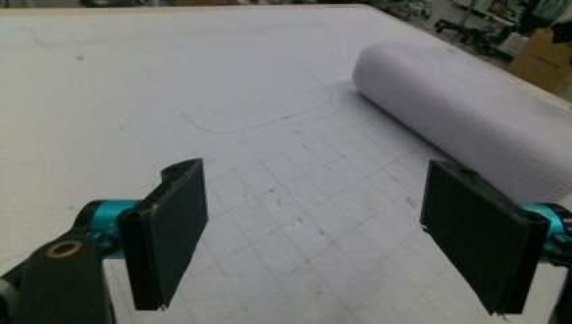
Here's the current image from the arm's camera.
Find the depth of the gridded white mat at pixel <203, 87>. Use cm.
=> 24.8 cm
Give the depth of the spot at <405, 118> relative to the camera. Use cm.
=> 25.7 cm
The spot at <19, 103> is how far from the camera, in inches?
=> 7.5 in
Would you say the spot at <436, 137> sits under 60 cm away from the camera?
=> yes
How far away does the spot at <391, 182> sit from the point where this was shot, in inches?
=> 8.2 in
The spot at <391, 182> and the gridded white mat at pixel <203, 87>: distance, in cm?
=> 17.1 cm
